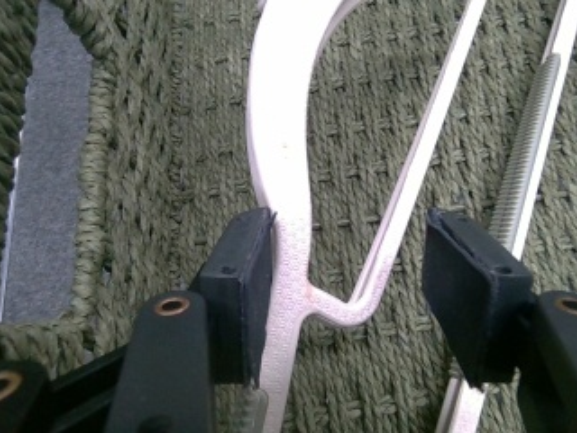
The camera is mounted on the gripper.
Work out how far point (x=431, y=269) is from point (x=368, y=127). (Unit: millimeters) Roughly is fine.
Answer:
111 millimeters
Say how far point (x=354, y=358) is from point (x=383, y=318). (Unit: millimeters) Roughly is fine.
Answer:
20 millimeters
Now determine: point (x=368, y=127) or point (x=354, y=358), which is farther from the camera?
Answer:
point (x=368, y=127)
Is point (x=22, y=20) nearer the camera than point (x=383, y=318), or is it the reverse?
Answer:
point (x=22, y=20)
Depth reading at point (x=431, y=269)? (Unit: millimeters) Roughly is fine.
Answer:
92 millimeters
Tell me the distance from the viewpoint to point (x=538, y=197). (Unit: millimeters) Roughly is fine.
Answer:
172 millimeters
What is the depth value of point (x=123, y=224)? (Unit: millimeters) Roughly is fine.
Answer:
126 millimeters
